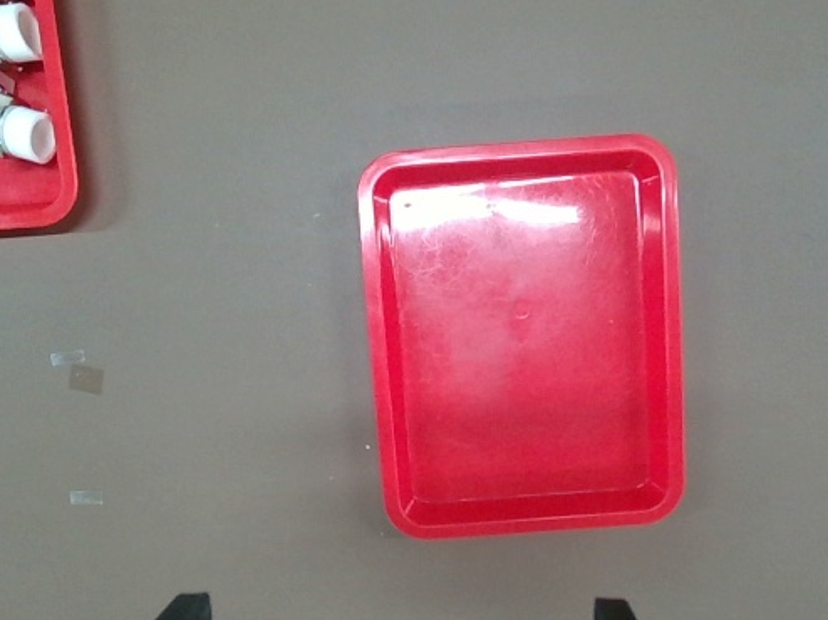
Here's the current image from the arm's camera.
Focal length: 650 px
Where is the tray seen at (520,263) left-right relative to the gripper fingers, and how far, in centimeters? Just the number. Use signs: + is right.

7.5

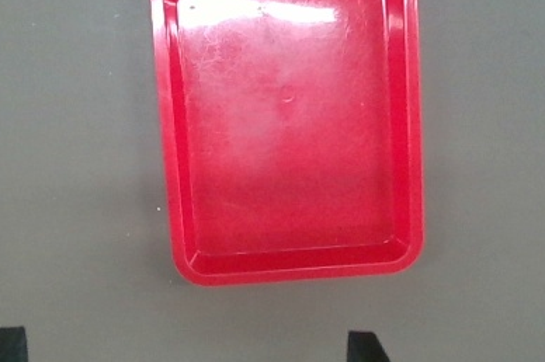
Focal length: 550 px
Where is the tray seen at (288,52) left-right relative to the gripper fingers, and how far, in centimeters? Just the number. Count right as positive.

7.8

